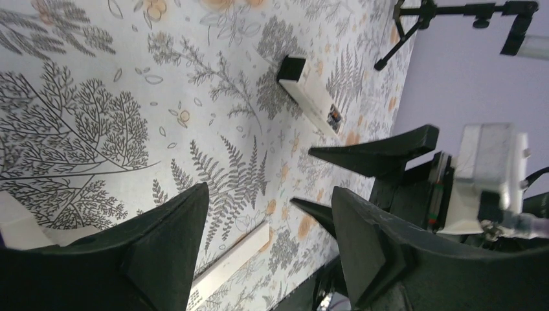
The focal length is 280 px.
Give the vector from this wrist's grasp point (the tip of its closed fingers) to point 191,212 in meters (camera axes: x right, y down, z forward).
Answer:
(-0.032, 0.004, -0.035)

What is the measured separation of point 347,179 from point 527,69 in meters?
0.55

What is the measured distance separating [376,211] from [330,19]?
11.34 inches

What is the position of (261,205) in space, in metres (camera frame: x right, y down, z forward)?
(-0.015, 0.049, 0.294)

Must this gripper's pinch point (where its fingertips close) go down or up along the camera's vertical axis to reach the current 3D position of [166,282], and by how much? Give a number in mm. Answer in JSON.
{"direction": "down", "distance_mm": 21}

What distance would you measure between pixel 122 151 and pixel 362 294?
0.14m

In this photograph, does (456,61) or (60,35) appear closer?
(60,35)

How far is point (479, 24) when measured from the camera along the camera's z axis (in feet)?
1.45

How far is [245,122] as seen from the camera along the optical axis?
0.24 m

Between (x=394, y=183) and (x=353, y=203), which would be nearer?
(x=353, y=203)

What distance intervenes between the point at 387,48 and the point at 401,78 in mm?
197

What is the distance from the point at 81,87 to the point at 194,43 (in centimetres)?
7.4

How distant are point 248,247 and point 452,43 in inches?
30.99

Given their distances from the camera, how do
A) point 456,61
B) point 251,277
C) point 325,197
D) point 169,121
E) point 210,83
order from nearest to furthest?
1. point 169,121
2. point 210,83
3. point 251,277
4. point 325,197
5. point 456,61

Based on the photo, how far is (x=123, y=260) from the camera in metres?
0.06

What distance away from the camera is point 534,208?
19.6 centimetres

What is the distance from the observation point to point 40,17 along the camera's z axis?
0.376 feet

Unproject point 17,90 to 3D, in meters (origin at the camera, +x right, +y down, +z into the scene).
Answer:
(-0.106, -0.028, 0.114)

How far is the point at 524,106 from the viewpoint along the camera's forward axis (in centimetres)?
66.4

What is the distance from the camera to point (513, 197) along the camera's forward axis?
0.14 m

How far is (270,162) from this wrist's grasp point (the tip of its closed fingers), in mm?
142

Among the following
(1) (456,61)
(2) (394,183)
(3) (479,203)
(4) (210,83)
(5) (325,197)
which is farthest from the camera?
(1) (456,61)

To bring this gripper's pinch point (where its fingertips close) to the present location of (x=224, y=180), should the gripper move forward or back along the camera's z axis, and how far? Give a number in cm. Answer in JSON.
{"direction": "forward", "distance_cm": 8.6}

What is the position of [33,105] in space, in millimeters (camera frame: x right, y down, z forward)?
(-105, -23, 119)

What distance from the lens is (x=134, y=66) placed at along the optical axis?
0.15 meters

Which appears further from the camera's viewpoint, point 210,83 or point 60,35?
point 210,83

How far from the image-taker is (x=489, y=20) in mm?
435
